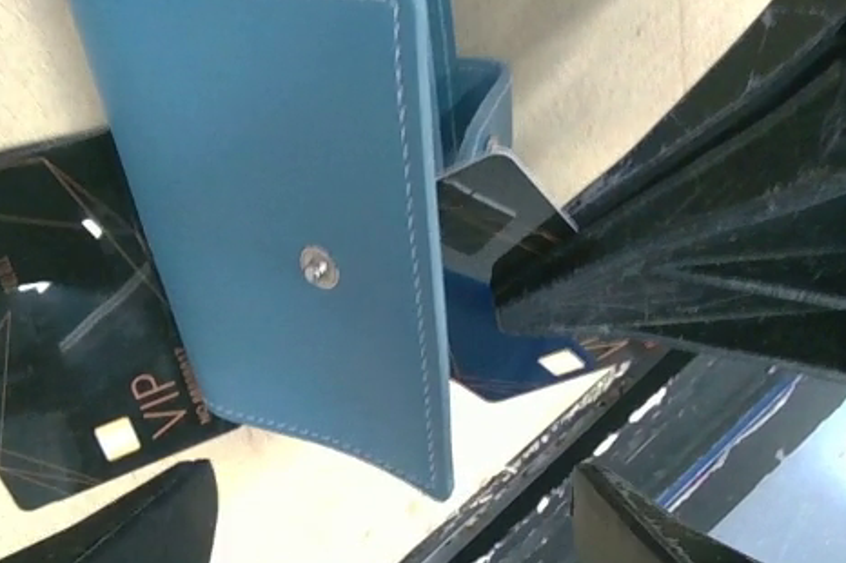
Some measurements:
the black card at (42, 331) lateral position vs fingertips: left 3 inches
